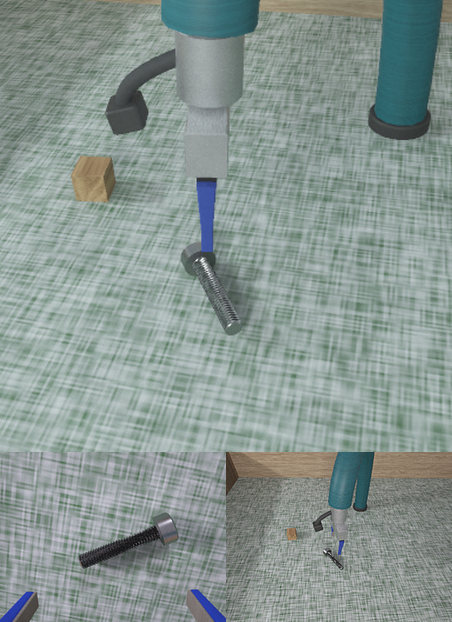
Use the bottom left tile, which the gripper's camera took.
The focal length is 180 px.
**Checking: how far is the bolt at (158, 531) from point (137, 457) in centimeters?**
9.4 cm

**Please tell me the depth of the bolt at (158, 531) as seen from the camera. In centimeters, please.**
20.6 cm

**what depth is point (14, 576) at
In centimeters, please.**
25.5 cm

**I want to know how far point (171, 551) is from the camera. In centimeters, please.**
24.1 cm

